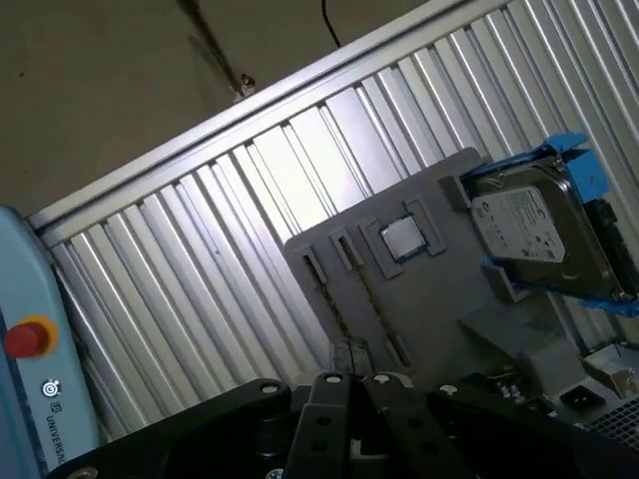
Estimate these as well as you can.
Q: From this vantage point, how far off is pixel column 332, row 81?
A: 0.373m
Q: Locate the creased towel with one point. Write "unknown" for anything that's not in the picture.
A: unknown
Q: How far does the camera sit from the small square chip? Write "unknown" for anything that's not in the picture.
A: 0.362m
